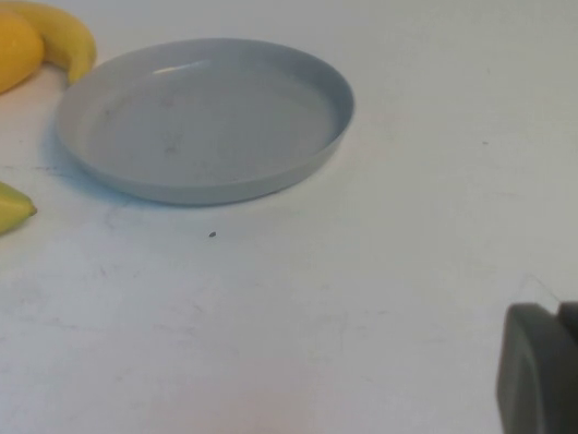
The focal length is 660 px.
Compute the depth of the grey plate @ 203,121 in camera coordinates.
Answer: Roughly 464 millimetres
Find the distance between pixel 348,227 and the camera.
Answer: Roughly 379 millimetres
